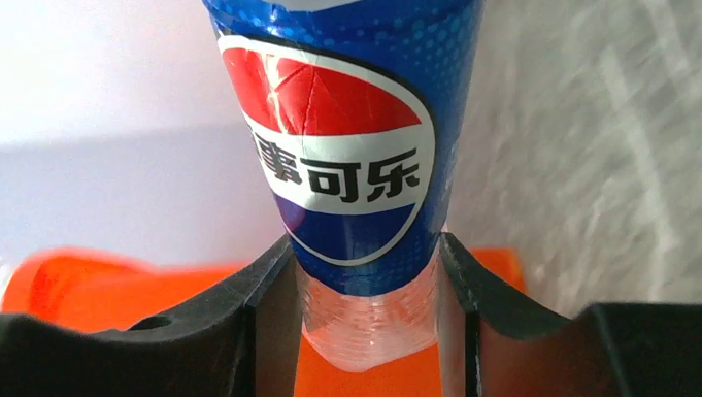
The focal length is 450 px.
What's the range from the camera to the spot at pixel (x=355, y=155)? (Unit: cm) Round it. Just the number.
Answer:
8
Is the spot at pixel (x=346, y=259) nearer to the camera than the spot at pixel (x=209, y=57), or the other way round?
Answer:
spot at pixel (x=346, y=259)
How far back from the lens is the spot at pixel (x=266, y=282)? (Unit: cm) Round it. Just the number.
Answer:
10
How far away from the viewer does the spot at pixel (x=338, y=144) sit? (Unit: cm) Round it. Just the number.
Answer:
8
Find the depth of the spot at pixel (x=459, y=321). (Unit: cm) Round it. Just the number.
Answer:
9
